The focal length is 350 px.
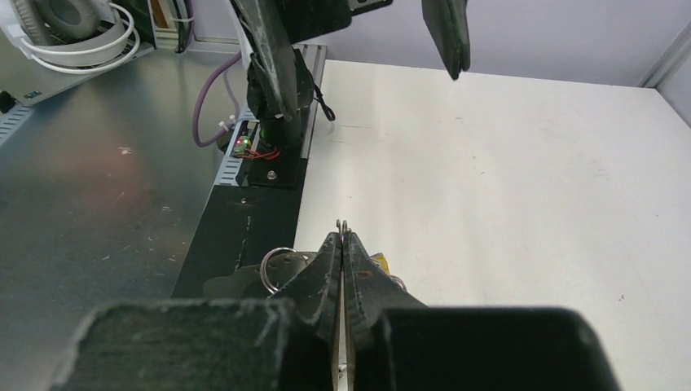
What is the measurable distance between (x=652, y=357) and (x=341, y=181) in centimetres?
41.8

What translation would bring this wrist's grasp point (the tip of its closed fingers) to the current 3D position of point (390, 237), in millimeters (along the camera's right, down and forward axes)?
(60, 33, 311)

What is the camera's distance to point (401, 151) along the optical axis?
22.12 inches

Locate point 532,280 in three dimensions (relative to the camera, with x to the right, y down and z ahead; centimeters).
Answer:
(23.1, 10.2, 43.3)

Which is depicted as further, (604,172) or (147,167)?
(604,172)

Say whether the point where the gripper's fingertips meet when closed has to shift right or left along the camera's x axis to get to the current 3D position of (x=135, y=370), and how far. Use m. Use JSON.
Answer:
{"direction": "left", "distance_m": 0.017}

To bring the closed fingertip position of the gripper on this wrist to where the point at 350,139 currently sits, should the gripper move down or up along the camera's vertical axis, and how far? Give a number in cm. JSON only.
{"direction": "up", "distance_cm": 11.4}

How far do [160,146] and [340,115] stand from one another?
0.957 feet

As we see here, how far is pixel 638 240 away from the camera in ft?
1.572

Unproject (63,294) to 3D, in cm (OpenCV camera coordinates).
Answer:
(-31.6, 10.8, 39.0)

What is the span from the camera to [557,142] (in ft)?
1.959

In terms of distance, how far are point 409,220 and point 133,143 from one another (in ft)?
1.432

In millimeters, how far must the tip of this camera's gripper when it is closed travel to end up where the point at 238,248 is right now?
322

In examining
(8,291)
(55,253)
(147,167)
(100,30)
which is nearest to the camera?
(8,291)

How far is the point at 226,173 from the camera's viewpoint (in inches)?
20.19

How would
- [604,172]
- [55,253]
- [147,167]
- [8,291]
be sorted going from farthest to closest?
1. [604,172]
2. [147,167]
3. [55,253]
4. [8,291]

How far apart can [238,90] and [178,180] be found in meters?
0.224

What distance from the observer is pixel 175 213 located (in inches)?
18.31

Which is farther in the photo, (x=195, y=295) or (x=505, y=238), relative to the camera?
(x=505, y=238)

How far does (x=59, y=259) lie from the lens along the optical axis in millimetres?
416

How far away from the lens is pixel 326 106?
1.949 feet

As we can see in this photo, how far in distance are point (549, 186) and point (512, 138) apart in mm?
109

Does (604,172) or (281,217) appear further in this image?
(604,172)

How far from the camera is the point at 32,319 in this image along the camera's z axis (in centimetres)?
37.2

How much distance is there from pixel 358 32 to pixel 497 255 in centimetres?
52.3

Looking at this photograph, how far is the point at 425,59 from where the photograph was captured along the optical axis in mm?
754

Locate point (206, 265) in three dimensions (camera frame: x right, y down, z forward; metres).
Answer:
(-0.168, 0.080, 0.422)
